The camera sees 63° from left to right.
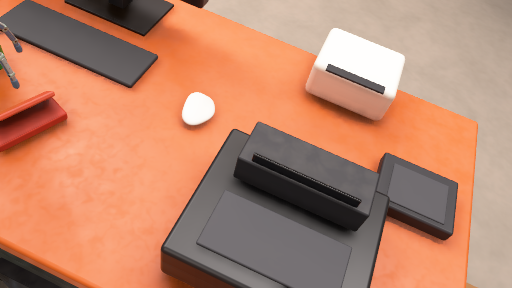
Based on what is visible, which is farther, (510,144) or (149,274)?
(510,144)

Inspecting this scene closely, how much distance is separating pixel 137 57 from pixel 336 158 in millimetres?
705

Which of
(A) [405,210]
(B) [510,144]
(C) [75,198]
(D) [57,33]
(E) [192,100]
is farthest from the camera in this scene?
(B) [510,144]

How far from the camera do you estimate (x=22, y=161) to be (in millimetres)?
1020

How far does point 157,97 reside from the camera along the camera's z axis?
47.95 inches

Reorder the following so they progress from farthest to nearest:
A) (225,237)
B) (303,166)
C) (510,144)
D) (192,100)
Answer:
(510,144) → (192,100) → (303,166) → (225,237)

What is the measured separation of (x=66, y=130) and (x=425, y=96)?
2.342 metres

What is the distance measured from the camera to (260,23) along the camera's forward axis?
9.562 ft

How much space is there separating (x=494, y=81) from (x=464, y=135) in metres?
1.991

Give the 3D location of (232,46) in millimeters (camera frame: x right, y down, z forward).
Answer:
(-79, -328, 1411)

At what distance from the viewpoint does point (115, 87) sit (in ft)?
3.976

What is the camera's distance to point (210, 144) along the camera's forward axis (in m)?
1.152

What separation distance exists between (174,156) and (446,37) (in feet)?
9.320

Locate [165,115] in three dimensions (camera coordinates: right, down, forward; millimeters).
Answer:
(-256, -81, 1184)

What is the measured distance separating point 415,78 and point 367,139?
1814 millimetres

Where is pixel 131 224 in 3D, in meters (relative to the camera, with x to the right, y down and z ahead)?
(-0.290, 0.187, 0.974)

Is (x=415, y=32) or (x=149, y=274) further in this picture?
(x=415, y=32)

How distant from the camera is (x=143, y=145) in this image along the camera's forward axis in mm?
1110

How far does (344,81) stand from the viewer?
124.1 cm

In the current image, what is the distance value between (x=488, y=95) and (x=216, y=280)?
2.739m

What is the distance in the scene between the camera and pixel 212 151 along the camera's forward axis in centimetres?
113.9

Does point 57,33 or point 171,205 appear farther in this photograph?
point 57,33

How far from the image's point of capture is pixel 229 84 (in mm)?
1302
